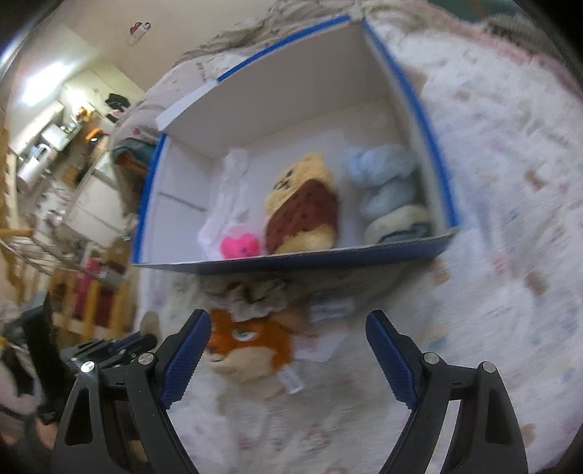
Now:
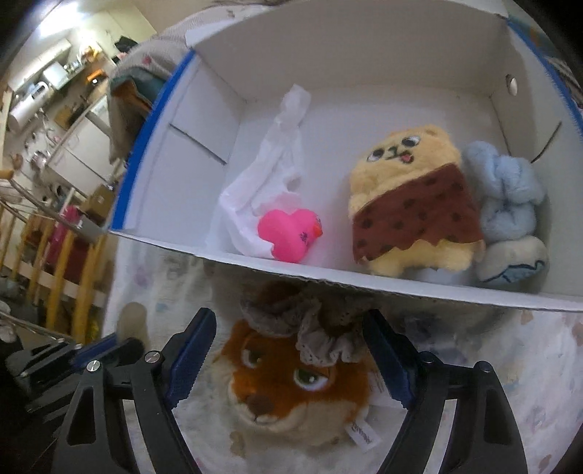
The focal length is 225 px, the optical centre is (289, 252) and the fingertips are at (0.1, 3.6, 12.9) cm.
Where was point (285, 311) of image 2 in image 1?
[226, 293]
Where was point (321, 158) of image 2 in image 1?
[258, 196]
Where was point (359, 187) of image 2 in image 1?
[266, 212]
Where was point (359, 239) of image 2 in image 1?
[266, 243]
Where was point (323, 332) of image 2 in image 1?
[245, 301]
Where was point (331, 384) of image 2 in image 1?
[258, 337]
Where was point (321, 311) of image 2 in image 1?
[246, 290]
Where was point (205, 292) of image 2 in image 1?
[199, 299]
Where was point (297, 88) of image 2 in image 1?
[233, 151]
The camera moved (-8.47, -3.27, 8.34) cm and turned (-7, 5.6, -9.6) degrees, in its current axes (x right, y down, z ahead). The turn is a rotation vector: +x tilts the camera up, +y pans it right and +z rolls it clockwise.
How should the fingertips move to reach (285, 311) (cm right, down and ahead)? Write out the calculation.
Match in image 1: (226, 293)
Lens distortion: small
With the camera's turn undone = (226, 293) rotated by (7, -5.6, 9.6) degrees = (199, 253)
Shift in x = 199 - 285 = -86 px
Pixels from centre = 199 - 289 = -90 px
Depth = (focal length * move right - pixels from centre * move ahead) / shift = (225 * (-8.47) - (-90) * 8.34) / (-86) = (-1905.75 - (-750.6)) / (-86) = -1155.15 / (-86) = 13.4 cm
Right of the camera = (x - centre x) * depth / focal length = (285 - 289) * 13.4 / 225 = -0.2 cm
Down from the camera = (y - centre y) * depth / focal length = (311 - 252) * 13.4 / 225 = 3.5 cm
Offset = (right, down, depth) - fingertips = (-0.2, 3.5, 13.4) - (0.1, 3.6, 12.9) = (-0.3, -0.1, 0.5) cm
Between the fingers? maybe
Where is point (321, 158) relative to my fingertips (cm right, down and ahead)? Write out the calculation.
Match in image 1: (258, 196)
Lens distortion: small
With the camera's turn undone = (258, 196) rotated by (7, -5.6, 9.6) degrees = (246, 158)
Shift in x = 246 - 321 = -75 px
Pixels from centre = 246 - 289 = -43 px
Depth = (focal length * move right - pixels from centre * move ahead) / shift = (225 * (-8.47) - (-43) * 8.34) / (-75) = (-1905.75 - (-358.62)) / (-75) = -1547.13 / (-75) = 20.6 cm
Right of the camera ~ 3.1 cm
Down from the camera ~ -9.3 cm
Offset = (right, down, depth) - fingertips = (3.1, -9.3, 20.6) - (0.1, 3.6, 12.9) = (3.0, -12.9, 7.7) cm
Between the fingers? no
